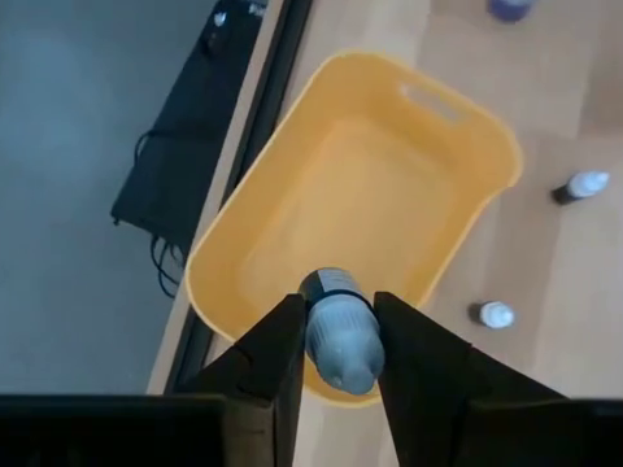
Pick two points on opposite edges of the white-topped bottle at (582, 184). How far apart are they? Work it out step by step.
True size ~ 4.5 cm
Edges: (552, 195), (609, 176)
Apparent size = sqrt((609 - 552)**2 + (195 - 176)**2) = 60 px
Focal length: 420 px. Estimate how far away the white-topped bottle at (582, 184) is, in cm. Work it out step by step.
Depth = focal length * true size / apparent size = 420 * 4.5 / 60 = 31.5 cm
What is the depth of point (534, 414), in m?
0.04
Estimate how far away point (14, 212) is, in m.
1.19
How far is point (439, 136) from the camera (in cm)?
29.3
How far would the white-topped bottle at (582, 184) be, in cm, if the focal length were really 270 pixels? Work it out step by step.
Depth = focal length * true size / apparent size = 270 * 4.5 / 60 = 20.2 cm
